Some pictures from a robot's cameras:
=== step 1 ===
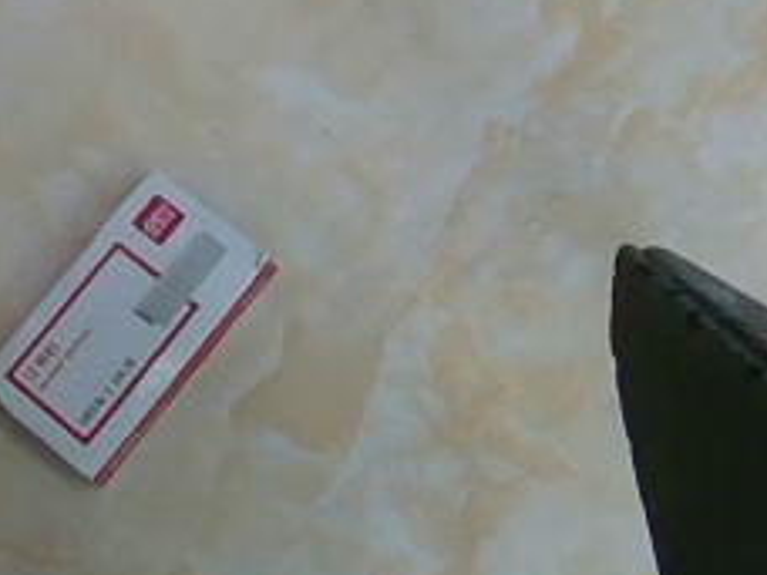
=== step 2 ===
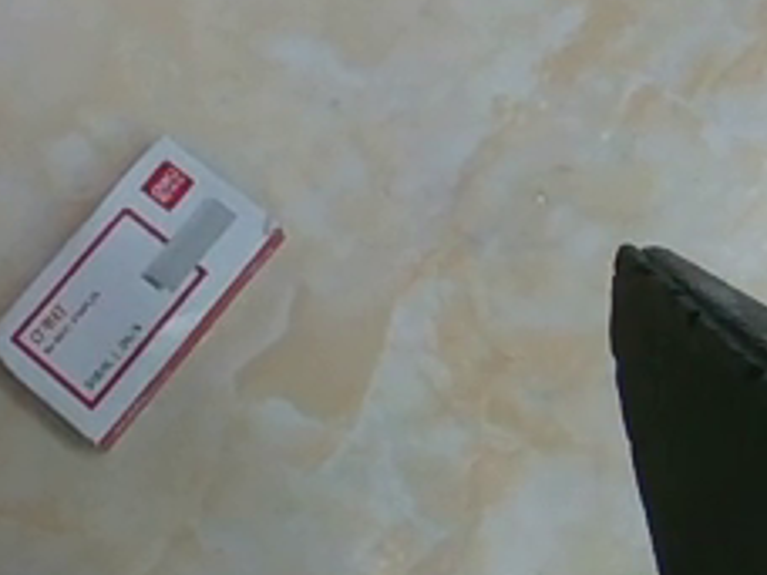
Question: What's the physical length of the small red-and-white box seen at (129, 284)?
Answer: 69 millimetres.

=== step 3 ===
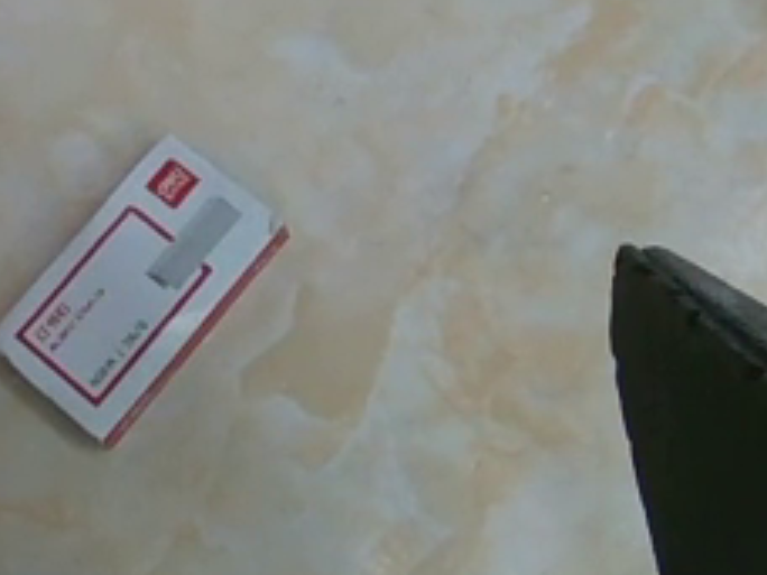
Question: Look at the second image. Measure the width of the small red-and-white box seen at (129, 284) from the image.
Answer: 40 millimetres.

